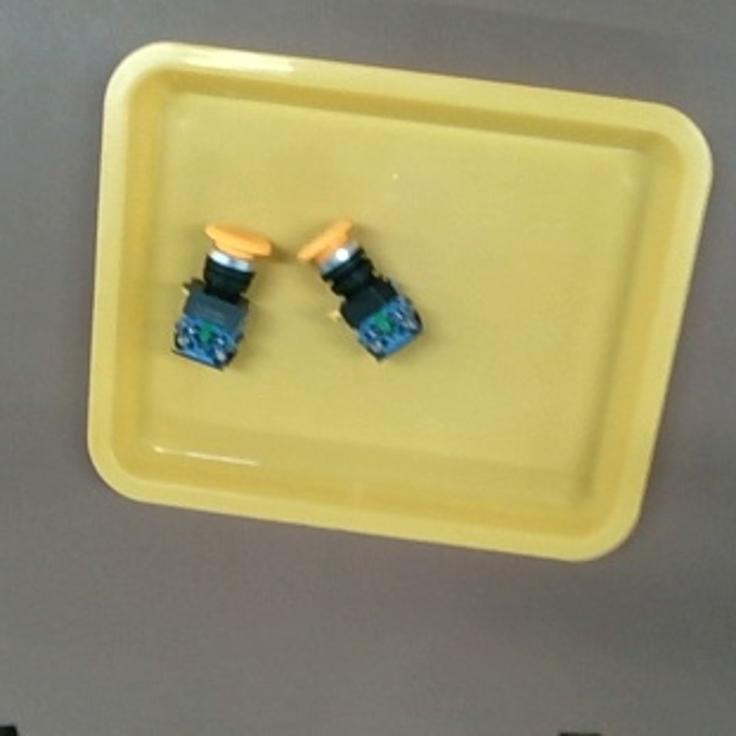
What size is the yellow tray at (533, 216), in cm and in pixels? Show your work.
Real span ≈ 32.8 cm
Edges: (98, 264), (675, 340)
Apparent span = √((675 - 98)² + (340 - 264)²) = 582 px
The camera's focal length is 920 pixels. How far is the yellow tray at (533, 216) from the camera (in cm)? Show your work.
Distance from the camera = focal length × real span / apparent span = 920 × 32.8 / 582 = 51.8 cm
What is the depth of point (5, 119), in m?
0.53
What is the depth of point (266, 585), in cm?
59.7
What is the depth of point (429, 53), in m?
0.51
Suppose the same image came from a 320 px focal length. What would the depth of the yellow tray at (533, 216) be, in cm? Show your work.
Distance from the camera = focal length × real span / apparent span = 320 × 32.8 / 582 = 18.0 cm
